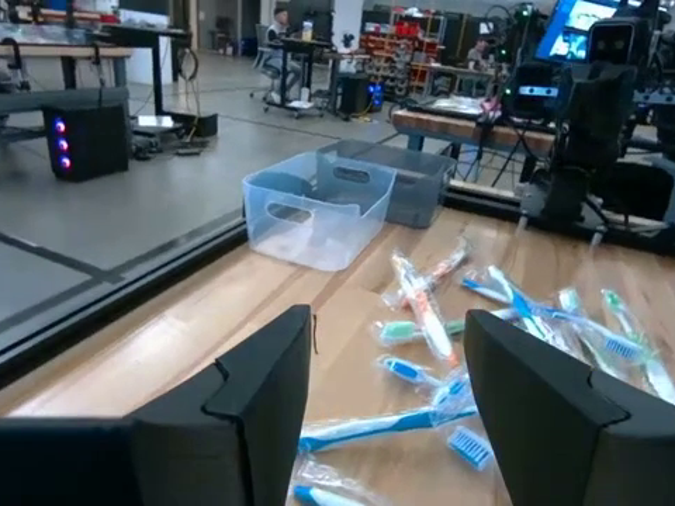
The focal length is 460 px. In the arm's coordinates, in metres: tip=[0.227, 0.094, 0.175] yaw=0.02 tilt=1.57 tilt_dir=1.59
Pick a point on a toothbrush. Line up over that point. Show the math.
Toothbrush: pixel (467, 443)
Going straight down, the gripper lands: below the picture
Error right in the picture ≈ 0.079 m
Error up in the picture ≈ 0.137 m
Picture right, in the arm's axes = (cos(yaw), sin(yaw)) = (cos(0.02), sin(0.02)) = (1.000, 0.020)
Picture up, in the arm's axes = (-sin(yaw), cos(yaw)) = (-0.020, 1.000)
Move = error right · picture right + error up · picture up = 0.079 · (1.000, 0.020) + 0.137 · (-0.020, 1.000) = (0.076, 0.139) m
Goal = tip + move = (0.227, 0.094) + (0.076, 0.139) = (0.303, 0.233) m
Length of the move = √(0.076² + 0.139²) = 0.158 m
Lined up already (within 0.02 m)? 0.158 ≥ 0.02, so no
